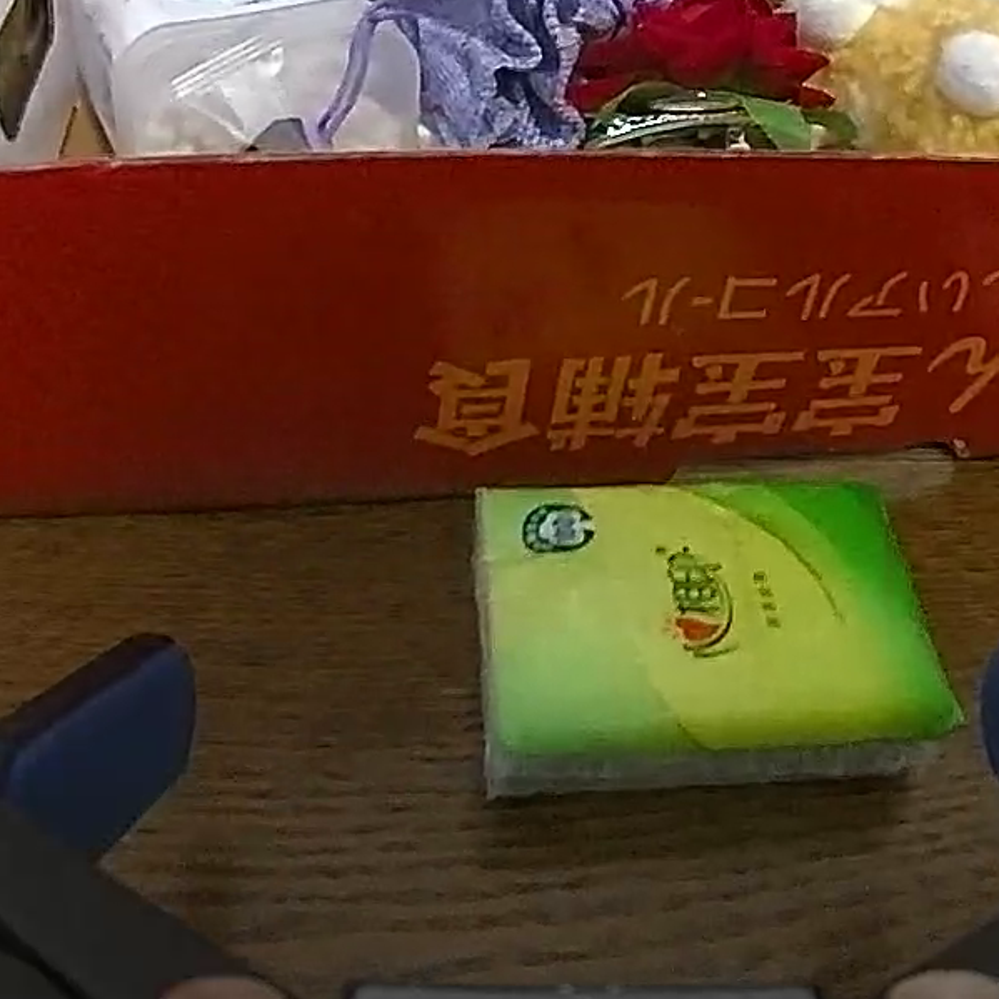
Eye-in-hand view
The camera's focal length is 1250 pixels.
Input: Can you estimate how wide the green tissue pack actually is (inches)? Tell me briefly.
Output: A gripper closing on the green tissue pack needs an opening of about 2.6 in.
